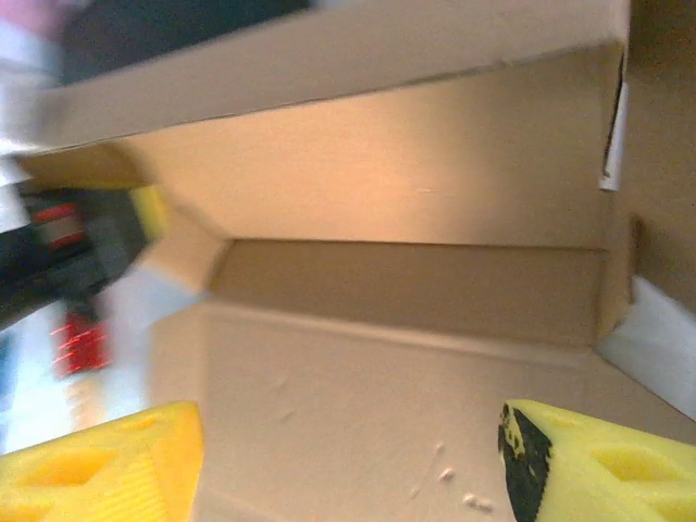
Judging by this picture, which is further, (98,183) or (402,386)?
(402,386)

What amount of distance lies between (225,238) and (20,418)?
44.4 cm

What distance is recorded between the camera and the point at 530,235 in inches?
9.05

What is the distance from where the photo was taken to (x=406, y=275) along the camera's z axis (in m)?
0.279

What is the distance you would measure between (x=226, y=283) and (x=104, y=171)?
15.1 cm

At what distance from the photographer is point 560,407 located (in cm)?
22.6

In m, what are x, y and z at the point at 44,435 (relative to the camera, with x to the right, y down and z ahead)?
(-0.368, 0.213, 0.521)

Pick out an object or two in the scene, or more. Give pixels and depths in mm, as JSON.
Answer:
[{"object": "box floor", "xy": [359, 370], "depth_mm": 291}]

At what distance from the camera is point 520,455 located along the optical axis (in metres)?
0.084

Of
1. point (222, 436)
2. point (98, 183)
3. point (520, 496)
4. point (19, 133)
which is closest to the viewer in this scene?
point (520, 496)

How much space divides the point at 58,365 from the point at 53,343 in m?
0.030

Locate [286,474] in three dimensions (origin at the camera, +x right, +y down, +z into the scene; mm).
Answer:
(-42, 158, 317)

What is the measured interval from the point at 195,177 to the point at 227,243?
12.1 centimetres

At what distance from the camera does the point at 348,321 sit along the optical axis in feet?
0.980

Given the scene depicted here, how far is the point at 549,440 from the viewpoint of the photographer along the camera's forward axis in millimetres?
72

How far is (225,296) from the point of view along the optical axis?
36.4 cm

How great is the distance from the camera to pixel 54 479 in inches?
2.74

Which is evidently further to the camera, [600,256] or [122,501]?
[600,256]
